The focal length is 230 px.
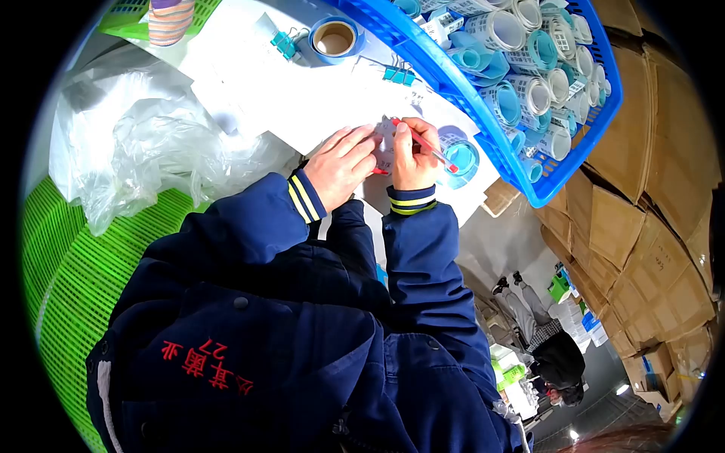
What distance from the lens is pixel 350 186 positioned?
0.938ft

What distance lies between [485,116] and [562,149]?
0.741ft

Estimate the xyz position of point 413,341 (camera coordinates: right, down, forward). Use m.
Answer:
(0.040, 0.108, 0.232)

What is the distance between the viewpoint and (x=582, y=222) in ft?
2.560

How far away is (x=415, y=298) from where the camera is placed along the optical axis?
1.060ft

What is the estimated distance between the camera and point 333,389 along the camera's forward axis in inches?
5.16

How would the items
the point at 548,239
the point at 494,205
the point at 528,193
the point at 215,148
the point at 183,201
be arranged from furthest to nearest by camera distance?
the point at 548,239 > the point at 494,205 > the point at 183,201 > the point at 215,148 > the point at 528,193

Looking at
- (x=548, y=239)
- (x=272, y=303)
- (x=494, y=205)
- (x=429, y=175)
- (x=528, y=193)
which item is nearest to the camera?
(x=272, y=303)

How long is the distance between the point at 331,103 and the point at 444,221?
0.224m

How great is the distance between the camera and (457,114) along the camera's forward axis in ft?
0.988

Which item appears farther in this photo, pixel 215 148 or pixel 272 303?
pixel 215 148

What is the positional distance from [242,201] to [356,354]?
8.32 inches

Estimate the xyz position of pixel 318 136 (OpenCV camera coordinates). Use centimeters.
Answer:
(-8.2, -14.8, 29.8)

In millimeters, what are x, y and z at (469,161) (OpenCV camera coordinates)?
(146, -125, 327)

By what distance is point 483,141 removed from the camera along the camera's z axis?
0.330 metres

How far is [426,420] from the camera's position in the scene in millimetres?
150

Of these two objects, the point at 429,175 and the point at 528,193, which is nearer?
the point at 429,175

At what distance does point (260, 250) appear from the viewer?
0.862ft

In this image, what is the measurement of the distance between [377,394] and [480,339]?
211mm

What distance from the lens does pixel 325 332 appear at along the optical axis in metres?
0.186

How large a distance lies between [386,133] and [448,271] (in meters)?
0.219

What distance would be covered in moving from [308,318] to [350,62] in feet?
1.017
